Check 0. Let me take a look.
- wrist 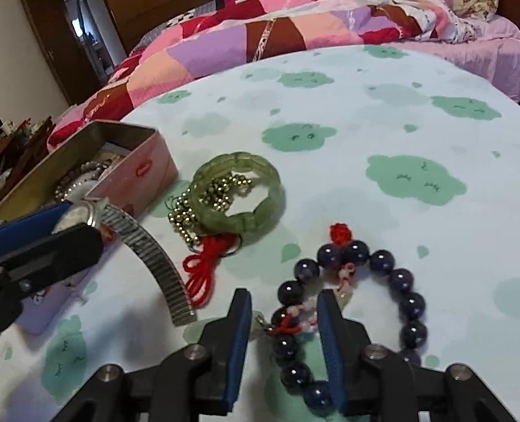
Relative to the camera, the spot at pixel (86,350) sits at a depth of 5.7 inches.
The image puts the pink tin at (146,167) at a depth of 8.6 inches.
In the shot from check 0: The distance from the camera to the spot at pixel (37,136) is 64.8 inches.
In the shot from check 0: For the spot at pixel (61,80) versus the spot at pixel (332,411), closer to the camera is the spot at pixel (332,411).
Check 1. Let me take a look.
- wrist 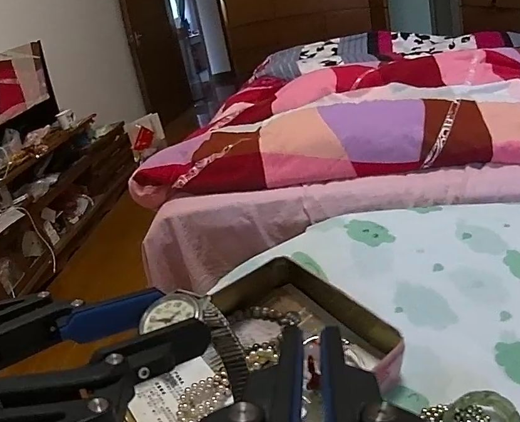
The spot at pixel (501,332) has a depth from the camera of 10.5 inches.
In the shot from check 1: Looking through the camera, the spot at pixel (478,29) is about 101.3 inches away.
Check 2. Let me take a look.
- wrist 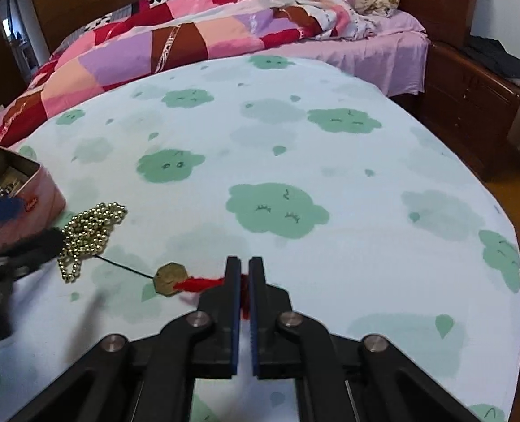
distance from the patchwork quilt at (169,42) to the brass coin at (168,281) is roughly 32.2 inches
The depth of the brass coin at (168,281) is 6.2 inches.
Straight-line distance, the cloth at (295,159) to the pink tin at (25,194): 8.9 inches.
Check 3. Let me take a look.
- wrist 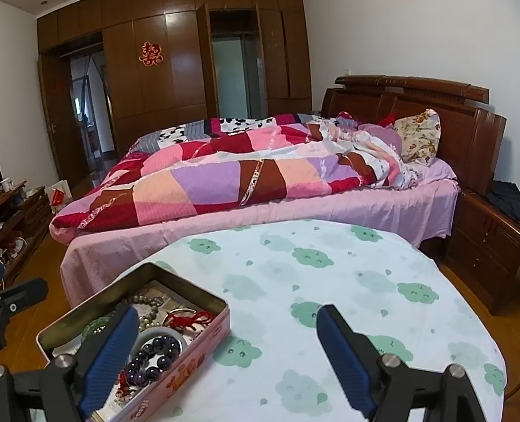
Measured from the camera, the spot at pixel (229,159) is 41.3 inches away.
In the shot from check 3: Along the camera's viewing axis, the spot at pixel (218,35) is 124.2 inches out.
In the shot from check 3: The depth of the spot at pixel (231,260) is 16.4 inches.
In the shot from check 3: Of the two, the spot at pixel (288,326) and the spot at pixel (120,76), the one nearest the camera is the spot at pixel (288,326).
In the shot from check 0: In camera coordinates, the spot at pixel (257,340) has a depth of 5.1 inches.
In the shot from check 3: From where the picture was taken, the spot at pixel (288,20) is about 109.4 inches away.
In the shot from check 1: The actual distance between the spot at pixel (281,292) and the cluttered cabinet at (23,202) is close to 62.5 inches.
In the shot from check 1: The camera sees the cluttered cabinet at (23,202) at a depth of 59.2 inches.
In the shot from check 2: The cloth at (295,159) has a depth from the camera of 8.4 inches.
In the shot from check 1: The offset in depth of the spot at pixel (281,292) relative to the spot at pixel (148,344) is 8.7 inches.
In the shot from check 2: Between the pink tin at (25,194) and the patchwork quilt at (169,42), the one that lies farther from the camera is the patchwork quilt.
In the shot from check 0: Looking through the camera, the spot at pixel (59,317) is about 6.6 inches away.
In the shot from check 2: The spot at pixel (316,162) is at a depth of 8.3 inches.
